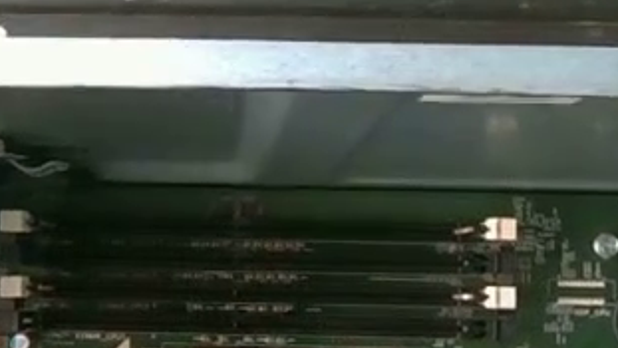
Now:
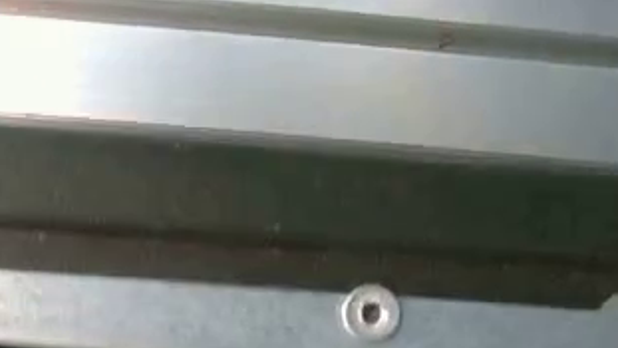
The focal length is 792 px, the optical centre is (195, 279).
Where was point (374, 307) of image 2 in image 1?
out of view
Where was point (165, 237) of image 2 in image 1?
out of view
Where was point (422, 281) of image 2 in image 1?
out of view
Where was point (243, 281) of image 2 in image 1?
out of view
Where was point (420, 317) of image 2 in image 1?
out of view
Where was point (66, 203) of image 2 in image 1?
out of view
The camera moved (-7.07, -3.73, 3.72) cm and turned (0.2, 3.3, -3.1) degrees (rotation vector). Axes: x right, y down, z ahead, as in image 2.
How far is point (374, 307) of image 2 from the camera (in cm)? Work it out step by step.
Match in image 1: out of view, so can't triangulate
Depth ≈ 6.8 cm
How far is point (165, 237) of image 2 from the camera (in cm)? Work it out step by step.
Match in image 1: out of view, so can't triangulate
Depth ≈ 6.7 cm
